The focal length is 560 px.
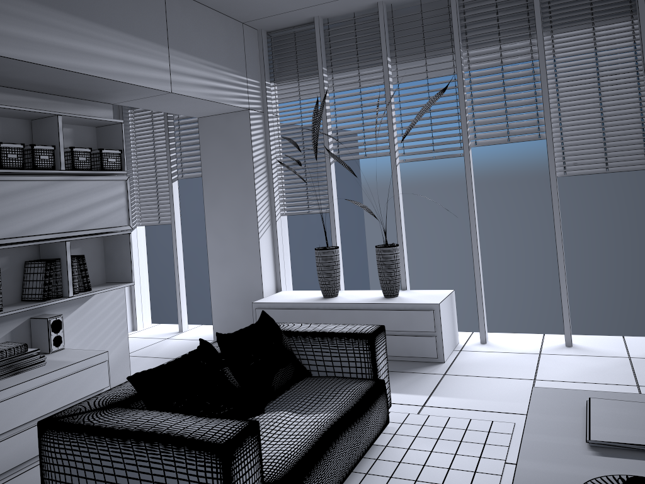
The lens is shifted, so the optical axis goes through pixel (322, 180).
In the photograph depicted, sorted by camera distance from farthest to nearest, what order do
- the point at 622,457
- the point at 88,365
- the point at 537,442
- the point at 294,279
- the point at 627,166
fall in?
1. the point at 294,279
2. the point at 627,166
3. the point at 88,365
4. the point at 537,442
5. the point at 622,457

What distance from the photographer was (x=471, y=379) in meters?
3.82

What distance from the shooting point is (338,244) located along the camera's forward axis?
17.2 feet

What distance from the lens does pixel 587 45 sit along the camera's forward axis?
4438 mm

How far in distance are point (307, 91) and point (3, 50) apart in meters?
3.69

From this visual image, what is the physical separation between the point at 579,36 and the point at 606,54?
0.85 feet

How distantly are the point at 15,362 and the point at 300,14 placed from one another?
3.64 metres

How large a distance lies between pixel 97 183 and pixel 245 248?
5.71 ft

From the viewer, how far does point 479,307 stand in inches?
184

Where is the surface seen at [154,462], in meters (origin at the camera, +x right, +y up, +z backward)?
(-0.58, -0.97, -1.90)

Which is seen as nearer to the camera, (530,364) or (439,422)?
(439,422)

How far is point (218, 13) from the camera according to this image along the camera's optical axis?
16.3 feet

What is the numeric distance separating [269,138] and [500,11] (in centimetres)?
244

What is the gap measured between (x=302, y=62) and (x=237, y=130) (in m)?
0.93

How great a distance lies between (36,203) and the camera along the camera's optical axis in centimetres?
347

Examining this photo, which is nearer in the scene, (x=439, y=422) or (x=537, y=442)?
(x=537, y=442)

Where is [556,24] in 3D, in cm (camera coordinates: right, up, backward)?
(190, 127, -452)

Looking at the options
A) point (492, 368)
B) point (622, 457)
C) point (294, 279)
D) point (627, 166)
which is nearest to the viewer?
point (622, 457)

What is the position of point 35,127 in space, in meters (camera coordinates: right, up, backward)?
(-1.96, 0.36, -3.79)

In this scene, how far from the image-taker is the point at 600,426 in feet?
6.60

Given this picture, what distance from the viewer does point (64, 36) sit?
134 inches

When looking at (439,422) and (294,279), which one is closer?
(439,422)

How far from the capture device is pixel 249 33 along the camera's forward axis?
5414 millimetres
